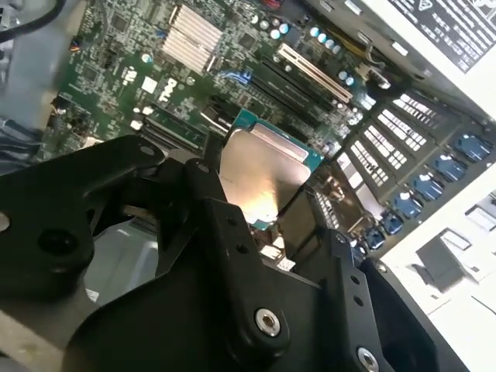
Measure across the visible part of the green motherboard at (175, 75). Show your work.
Real size: about 29.1 cm
Endpoints: (64, 79), (355, 71)
Size in the image = sqrt((355 - 64)^2 + (79 - 71)^2) = 291 px
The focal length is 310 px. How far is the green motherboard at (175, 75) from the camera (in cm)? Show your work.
Depth = focal length * real size / size in the image = 310 * 29.1 / 291 = 31.0 cm
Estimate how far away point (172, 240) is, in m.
0.098
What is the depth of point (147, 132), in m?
0.330
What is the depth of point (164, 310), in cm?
6.4
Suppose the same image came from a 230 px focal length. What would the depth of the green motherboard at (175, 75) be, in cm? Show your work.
Depth = focal length * real size / size in the image = 230 * 29.1 / 291 = 23.0 cm
